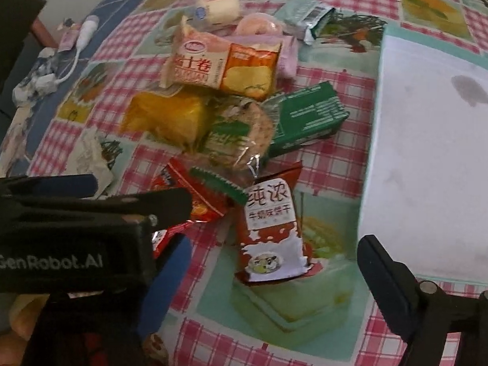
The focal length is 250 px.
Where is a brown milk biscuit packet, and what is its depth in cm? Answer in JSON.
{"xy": [273, 248], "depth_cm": 14.6}
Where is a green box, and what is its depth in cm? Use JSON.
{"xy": [313, 113], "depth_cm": 18.3}
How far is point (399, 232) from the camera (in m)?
0.160
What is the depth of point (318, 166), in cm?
19.3
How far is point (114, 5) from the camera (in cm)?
44.1
